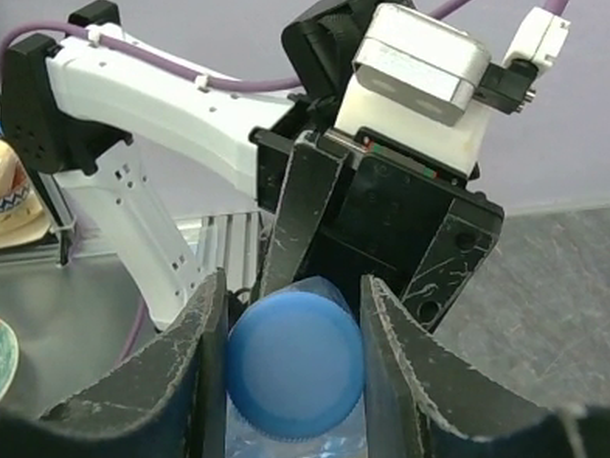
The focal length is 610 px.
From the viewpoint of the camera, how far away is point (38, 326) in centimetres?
82.8

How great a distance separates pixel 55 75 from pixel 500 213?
34.8cm

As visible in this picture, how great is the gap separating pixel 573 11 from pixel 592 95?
0.443ft

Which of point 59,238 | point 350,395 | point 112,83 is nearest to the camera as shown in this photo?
point 350,395

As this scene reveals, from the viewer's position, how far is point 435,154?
24.1 cm

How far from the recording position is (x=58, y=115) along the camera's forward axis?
1.528ft

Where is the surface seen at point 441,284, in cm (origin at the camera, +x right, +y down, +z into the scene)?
(5.4, 2.2, 23.9)

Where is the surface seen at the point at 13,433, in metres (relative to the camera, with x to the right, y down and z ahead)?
(-0.016, 0.011, 0.034)

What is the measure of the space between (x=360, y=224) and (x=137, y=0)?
1.925ft

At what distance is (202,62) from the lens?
782mm

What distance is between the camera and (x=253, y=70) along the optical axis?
794 mm

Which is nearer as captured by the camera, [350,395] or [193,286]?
[350,395]

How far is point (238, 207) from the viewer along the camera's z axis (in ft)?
3.115

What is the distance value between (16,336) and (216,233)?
0.308 meters

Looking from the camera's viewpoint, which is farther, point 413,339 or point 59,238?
point 59,238

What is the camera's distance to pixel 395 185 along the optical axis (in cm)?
24.2

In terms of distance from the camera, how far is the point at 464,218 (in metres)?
0.229

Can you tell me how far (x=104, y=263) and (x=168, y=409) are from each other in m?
0.874

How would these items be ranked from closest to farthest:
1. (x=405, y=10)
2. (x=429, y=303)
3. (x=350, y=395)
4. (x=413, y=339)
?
(x=350, y=395) < (x=413, y=339) < (x=405, y=10) < (x=429, y=303)

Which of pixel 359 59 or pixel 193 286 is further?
pixel 193 286

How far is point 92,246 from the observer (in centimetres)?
93.4

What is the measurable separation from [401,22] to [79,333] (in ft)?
2.384

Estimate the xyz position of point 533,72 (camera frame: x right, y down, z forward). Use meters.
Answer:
(0.077, -0.053, 0.202)
